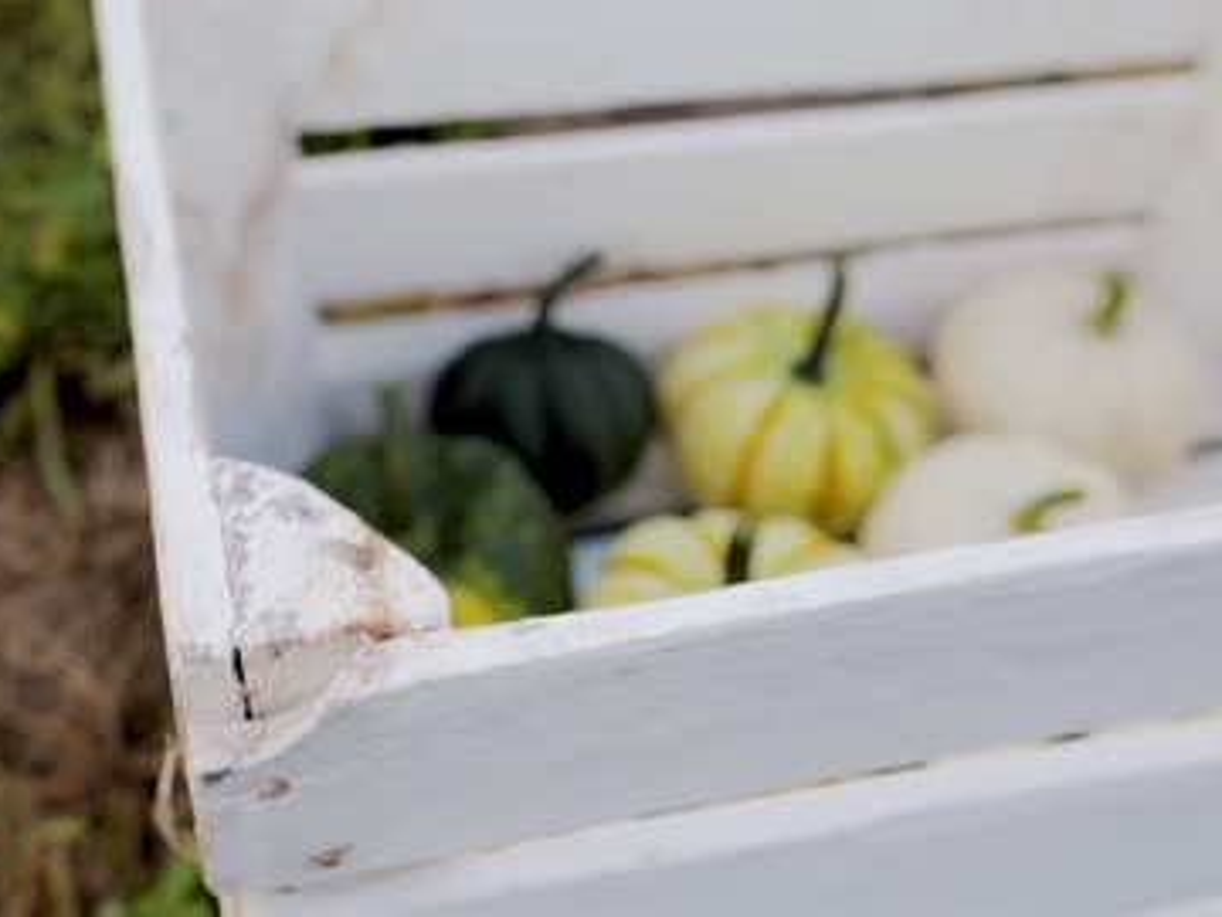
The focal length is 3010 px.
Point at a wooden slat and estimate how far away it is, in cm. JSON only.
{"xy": [738, 188], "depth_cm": 104.4}
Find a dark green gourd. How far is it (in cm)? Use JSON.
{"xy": [456, 511], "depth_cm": 96.7}
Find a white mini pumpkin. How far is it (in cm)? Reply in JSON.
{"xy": [1074, 368], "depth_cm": 102.6}
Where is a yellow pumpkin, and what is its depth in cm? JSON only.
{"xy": [711, 555], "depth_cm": 95.4}
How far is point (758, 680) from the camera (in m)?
0.710
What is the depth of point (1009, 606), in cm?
71.8
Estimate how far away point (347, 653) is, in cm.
68.3
